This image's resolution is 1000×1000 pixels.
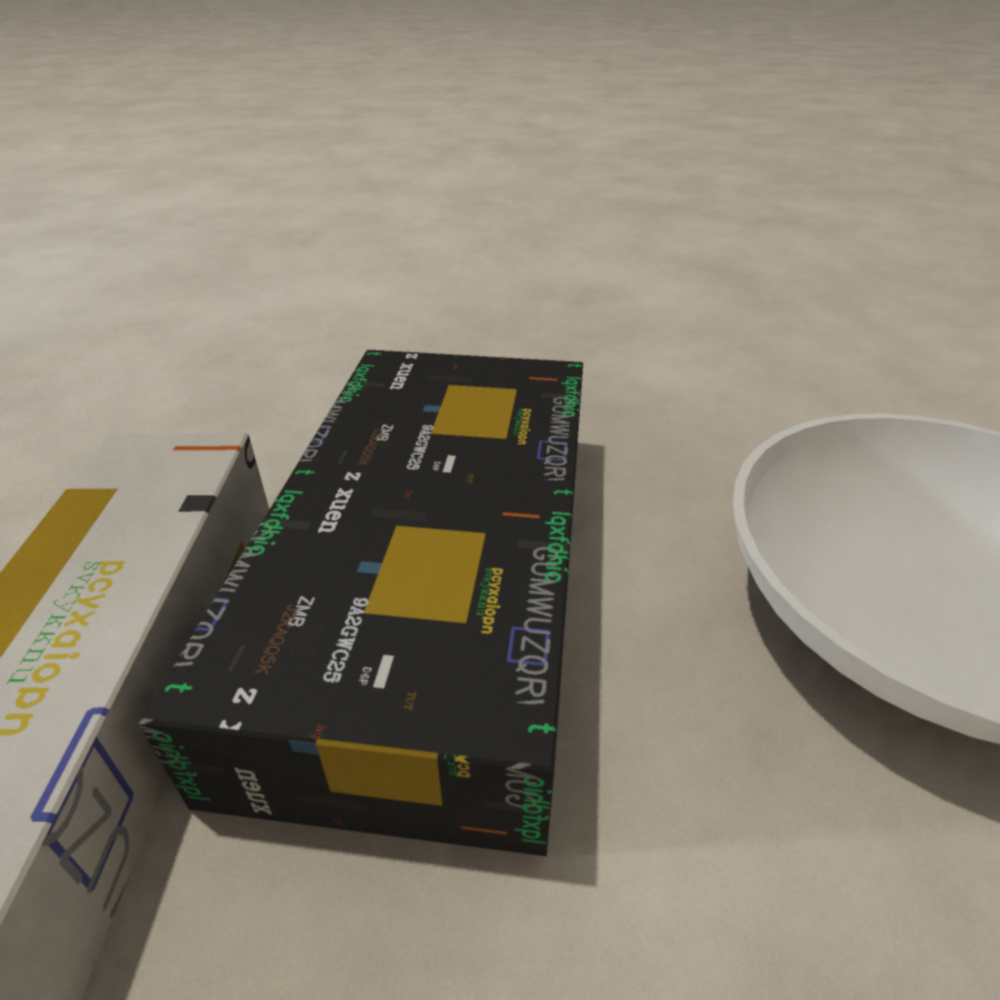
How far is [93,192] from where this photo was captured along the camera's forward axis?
23.20 inches

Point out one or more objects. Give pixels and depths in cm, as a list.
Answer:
- box [395,616]: 16.6 cm

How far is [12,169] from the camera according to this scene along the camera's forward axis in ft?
2.135

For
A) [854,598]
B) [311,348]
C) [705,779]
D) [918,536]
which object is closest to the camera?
[705,779]

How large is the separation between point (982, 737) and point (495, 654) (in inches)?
4.48

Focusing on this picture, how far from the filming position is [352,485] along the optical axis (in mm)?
206

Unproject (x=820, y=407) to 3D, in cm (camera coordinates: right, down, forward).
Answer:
(14.6, -4.2, 31.3)

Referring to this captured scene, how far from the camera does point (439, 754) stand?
13.8 centimetres

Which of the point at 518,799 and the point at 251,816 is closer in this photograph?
the point at 518,799

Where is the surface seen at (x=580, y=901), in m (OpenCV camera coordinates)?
(0.018, 0.089, 0.152)

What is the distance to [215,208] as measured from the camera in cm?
55.3

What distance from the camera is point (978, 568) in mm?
227

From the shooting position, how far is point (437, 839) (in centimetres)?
16.0

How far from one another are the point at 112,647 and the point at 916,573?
0.236 metres

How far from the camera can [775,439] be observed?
0.234m

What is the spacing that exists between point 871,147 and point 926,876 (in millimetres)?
775

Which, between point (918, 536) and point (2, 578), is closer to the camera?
point (2, 578)

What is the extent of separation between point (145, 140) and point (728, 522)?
2.594 ft
